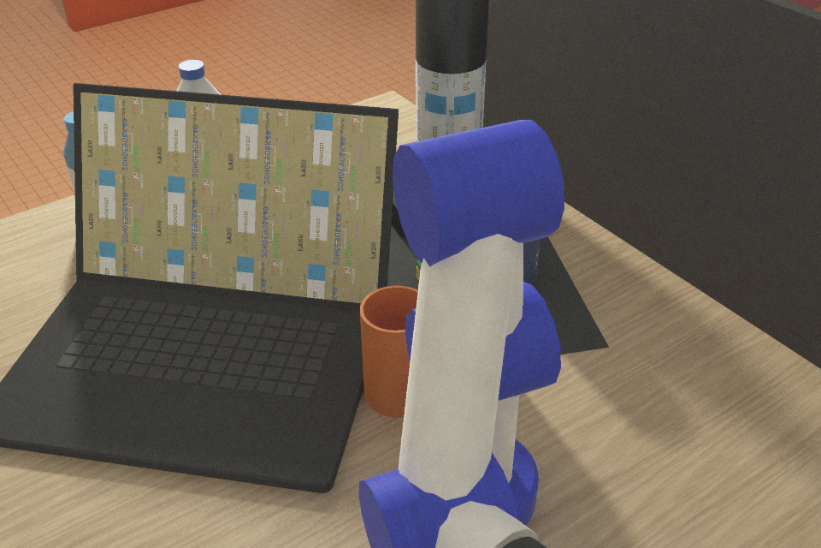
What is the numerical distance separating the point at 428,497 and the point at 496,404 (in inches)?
3.11

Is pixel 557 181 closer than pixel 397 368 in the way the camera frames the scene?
Yes

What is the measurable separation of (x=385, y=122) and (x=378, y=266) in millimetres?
151

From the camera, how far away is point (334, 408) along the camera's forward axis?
33.99 inches

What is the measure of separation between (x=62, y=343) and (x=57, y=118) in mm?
2341

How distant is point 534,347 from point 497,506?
0.116 metres

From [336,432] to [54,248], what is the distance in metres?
0.471

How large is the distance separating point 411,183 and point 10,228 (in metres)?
0.716

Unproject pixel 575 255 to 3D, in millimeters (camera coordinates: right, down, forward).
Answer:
(195, -22, 1071)

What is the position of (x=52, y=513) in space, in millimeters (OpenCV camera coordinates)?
(-309, 206, 785)

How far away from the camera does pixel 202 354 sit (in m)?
0.922

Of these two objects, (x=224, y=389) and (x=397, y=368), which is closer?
(x=397, y=368)

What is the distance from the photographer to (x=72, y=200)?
3.841ft

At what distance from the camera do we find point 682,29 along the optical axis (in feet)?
3.698

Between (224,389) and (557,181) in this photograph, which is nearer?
(557,181)

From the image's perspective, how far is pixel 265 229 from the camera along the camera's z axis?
971mm

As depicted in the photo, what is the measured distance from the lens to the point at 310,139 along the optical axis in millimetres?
941

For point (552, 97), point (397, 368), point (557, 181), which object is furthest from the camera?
point (552, 97)

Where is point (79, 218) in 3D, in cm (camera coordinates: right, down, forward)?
(-36.5, -6.1, 100.5)

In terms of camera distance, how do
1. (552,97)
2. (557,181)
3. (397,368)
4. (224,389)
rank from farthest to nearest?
(552,97) > (224,389) > (397,368) > (557,181)

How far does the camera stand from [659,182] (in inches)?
49.40

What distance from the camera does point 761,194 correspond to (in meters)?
1.119

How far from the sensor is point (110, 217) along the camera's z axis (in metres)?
0.998
